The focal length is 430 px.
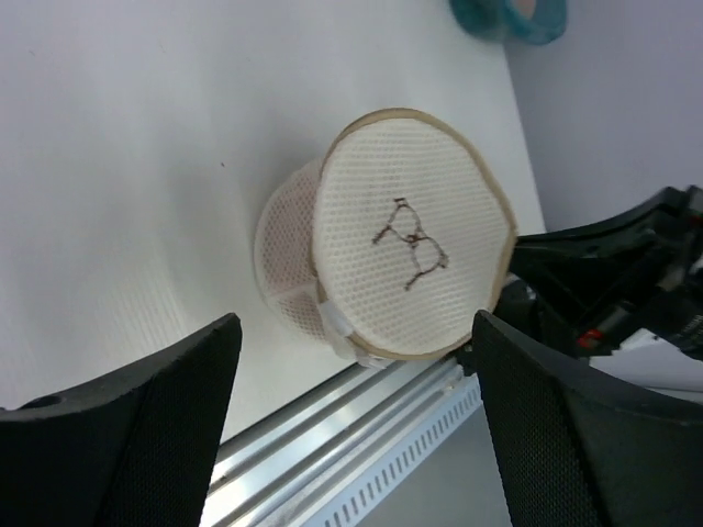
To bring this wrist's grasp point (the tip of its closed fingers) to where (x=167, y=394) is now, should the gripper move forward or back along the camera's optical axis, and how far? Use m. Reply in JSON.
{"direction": "back", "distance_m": 0.057}

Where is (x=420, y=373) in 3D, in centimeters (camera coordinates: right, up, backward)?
(7.0, -12.2, -48.3)

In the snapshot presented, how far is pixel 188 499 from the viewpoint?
103mm

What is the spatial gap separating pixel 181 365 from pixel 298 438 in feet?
0.974

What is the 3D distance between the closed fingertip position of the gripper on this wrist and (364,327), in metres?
0.099

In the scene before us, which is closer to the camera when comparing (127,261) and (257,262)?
(127,261)

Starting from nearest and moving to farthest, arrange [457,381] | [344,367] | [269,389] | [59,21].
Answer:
[59,21], [269,389], [344,367], [457,381]

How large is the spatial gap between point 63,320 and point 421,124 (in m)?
0.258

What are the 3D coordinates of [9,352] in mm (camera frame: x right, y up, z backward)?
(-200, -50, -244)

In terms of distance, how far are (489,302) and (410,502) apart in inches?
10.86

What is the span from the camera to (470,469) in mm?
530

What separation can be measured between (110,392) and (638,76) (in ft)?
2.656

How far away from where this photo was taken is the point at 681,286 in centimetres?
22.8

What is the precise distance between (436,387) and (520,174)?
39.3 cm

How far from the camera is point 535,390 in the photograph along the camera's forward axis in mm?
96

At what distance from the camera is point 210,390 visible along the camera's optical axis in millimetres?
118

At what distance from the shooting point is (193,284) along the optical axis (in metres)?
0.320

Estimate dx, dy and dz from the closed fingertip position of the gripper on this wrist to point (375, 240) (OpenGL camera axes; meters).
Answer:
(0.012, 0.033, -0.107)

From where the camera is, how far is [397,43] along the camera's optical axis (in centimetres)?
51.1

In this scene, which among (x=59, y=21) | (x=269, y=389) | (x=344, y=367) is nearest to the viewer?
(x=59, y=21)

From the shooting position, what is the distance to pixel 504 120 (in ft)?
2.230

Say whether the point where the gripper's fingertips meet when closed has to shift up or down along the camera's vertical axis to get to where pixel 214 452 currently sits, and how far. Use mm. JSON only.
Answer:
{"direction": "down", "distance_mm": 35}

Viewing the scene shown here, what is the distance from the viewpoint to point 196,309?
0.320 metres

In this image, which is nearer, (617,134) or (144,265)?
(144,265)

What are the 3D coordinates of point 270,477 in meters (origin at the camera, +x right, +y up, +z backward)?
(-0.071, -0.172, -0.348)

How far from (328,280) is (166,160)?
0.170m
